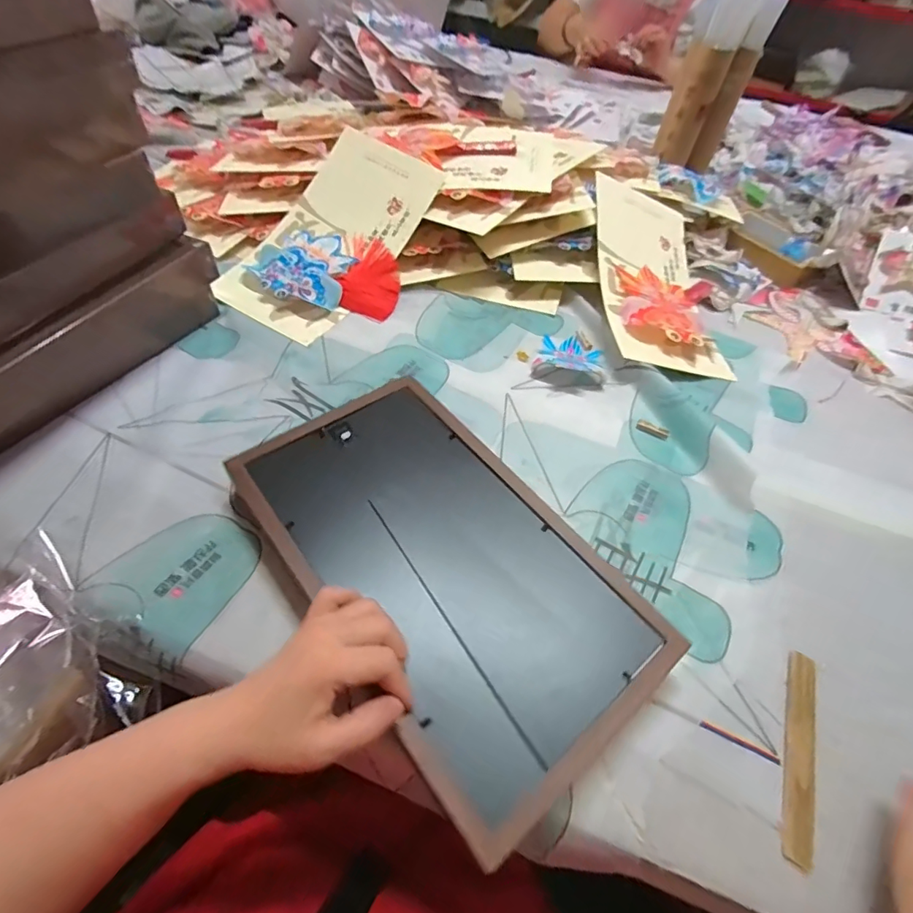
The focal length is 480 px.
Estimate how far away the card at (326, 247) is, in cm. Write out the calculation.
Edge pixels: (418, 160), (272, 330)
Actual size ~ 30.0 cm
Size in pixels = sqrt((418 - 272)**2 + (330 - 160)**2) = 224 px
Distance = focal length * actual size / size in pixels = 480 * 30.0 / 224 = 64.3 cm
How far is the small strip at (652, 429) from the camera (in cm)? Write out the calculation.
Edge pixels: (636, 423), (669, 436)
Actual size ~ 3.9 cm
Size in pixels = sqrt((669 - 636)**2 + (436 - 423)**2) = 35 px
Distance = focal length * actual size / size in pixels = 480 * 3.9 / 35 = 53.5 cm
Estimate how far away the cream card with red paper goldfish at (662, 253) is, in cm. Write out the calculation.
Edge pixels: (597, 172), (733, 380)
Actual size ~ 34.3 cm
Size in pixels = sqrt((733 - 597)**2 + (380 - 172)**2) = 249 px
Distance = focal length * actual size / size in pixels = 480 * 34.3 / 249 = 66.1 cm
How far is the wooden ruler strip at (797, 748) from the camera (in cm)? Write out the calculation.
Edge pixels: (801, 653), (797, 867)
Actual size ~ 15.7 cm
Size in pixels = sqrt((801 - 797)**2 + (867 - 653)**2) = 214 px
Distance = focal length * actual size / size in pixels = 480 * 15.7 / 214 = 35.2 cm
